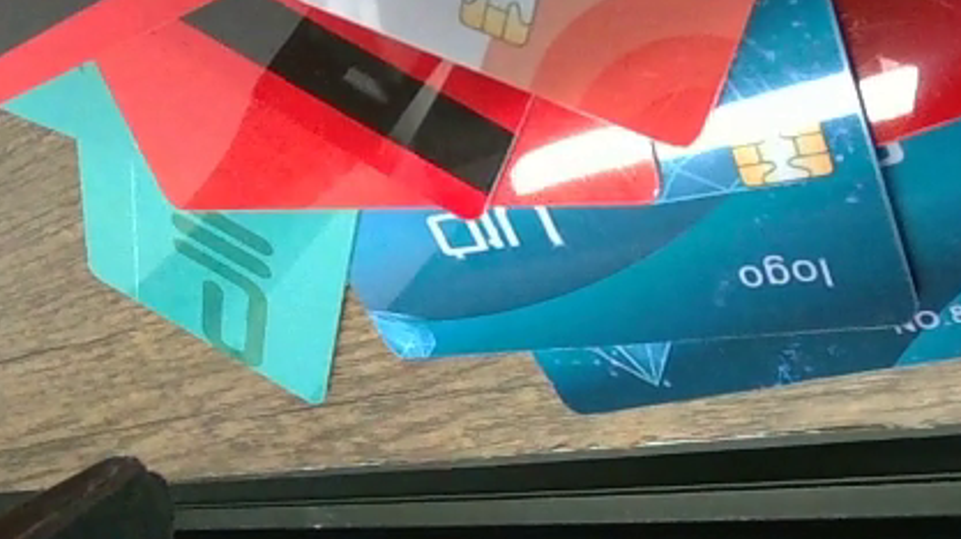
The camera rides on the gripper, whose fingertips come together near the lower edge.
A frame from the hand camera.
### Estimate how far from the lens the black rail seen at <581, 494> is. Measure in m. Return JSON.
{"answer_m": 0.172}

